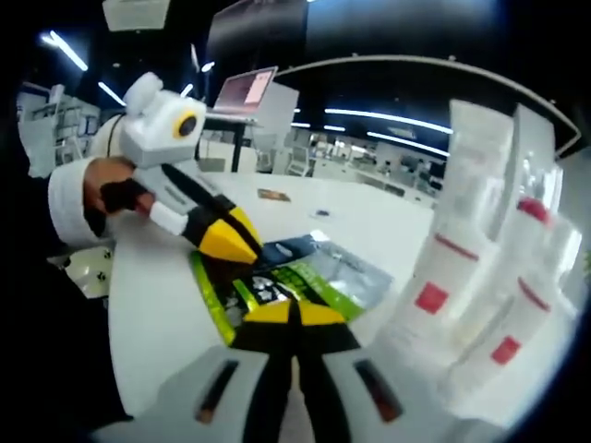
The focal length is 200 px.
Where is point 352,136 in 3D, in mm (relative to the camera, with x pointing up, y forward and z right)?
(2363, 5022, 1639)

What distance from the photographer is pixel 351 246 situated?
0.26 meters

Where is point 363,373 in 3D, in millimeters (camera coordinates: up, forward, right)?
(-54, 48, 24)

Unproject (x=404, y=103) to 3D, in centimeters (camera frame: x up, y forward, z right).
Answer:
(260.0, 330.2, 246.4)

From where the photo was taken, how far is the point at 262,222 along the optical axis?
270 mm

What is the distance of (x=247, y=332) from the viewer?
0.08 metres

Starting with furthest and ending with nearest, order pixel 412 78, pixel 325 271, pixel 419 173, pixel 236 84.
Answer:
pixel 419 173 > pixel 412 78 > pixel 236 84 > pixel 325 271

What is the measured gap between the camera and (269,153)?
4150 millimetres

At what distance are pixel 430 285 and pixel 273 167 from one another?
157.41 inches

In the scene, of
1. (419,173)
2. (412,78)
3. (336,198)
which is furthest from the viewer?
(419,173)

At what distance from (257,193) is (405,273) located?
32.6 centimetres

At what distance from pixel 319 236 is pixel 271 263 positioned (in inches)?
4.11

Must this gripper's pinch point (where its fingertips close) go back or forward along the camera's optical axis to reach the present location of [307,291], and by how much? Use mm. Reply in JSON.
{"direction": "forward", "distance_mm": 23}

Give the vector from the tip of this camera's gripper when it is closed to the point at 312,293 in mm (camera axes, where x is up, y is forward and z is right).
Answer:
(-6, 21, 3)

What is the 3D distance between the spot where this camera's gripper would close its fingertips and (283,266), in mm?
56

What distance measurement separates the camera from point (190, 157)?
185mm

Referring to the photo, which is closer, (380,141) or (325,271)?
(325,271)

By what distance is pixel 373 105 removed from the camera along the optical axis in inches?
157.83

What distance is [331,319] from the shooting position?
3.55 inches

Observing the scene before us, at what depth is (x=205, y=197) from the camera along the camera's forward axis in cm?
17.8

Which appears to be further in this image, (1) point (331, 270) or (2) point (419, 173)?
(2) point (419, 173)

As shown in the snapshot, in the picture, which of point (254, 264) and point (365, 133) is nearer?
point (254, 264)

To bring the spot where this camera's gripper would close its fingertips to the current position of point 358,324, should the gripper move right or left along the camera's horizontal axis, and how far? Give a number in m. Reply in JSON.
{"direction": "right", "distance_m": 0.037}

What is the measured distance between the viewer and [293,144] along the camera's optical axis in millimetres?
3955

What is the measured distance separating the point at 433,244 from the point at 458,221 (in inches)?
0.64

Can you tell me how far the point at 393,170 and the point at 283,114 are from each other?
10.721ft

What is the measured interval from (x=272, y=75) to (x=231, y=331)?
31.17 inches
